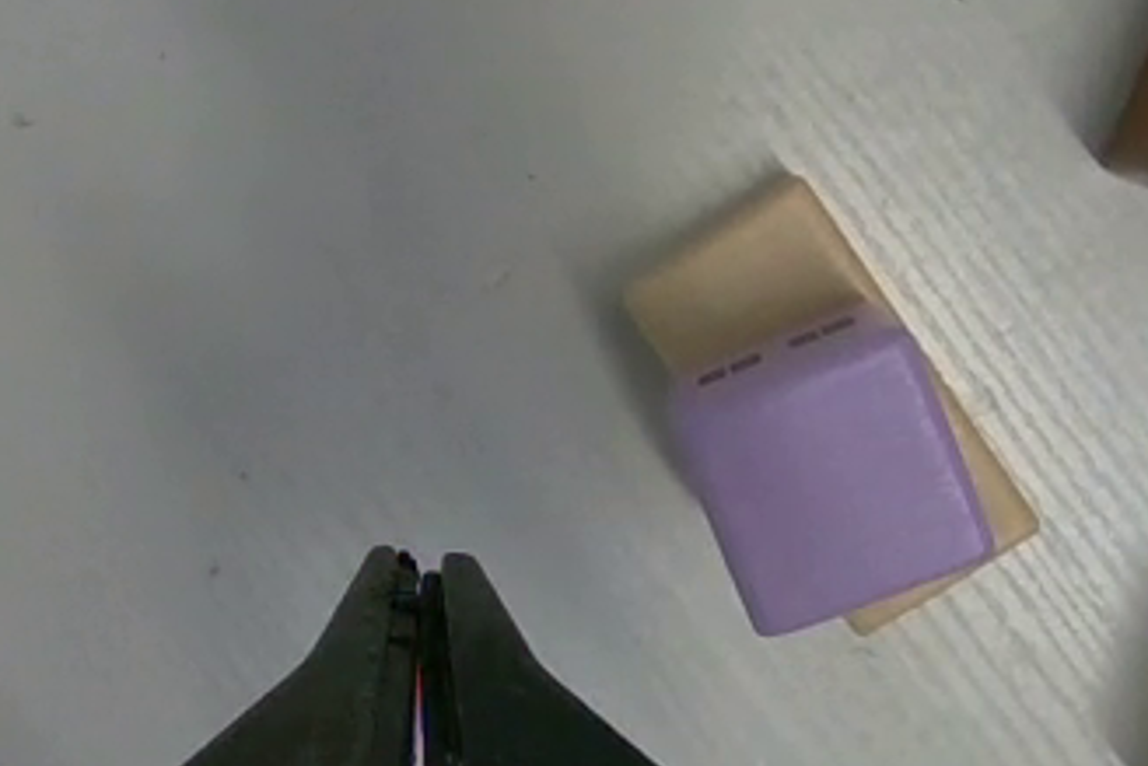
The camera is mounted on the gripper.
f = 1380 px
Teleop here, how wide is the small purple wooden cube so I can set the jaws?
Answer: 29 mm
Please report the distance between the lens and the small purple wooden cube.
Answer: 160 mm
